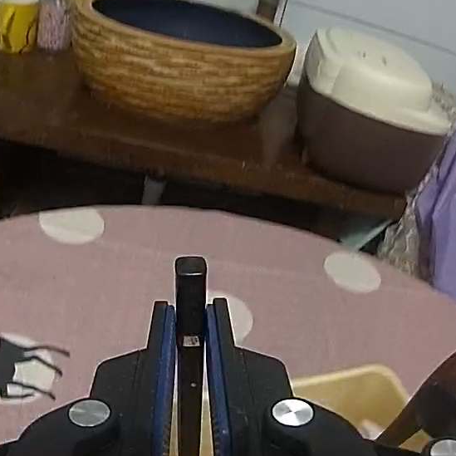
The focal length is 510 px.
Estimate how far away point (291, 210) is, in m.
0.822
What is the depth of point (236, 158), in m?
0.739
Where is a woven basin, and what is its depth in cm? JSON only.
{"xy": [164, 56], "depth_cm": 69.3}
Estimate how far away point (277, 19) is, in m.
1.071
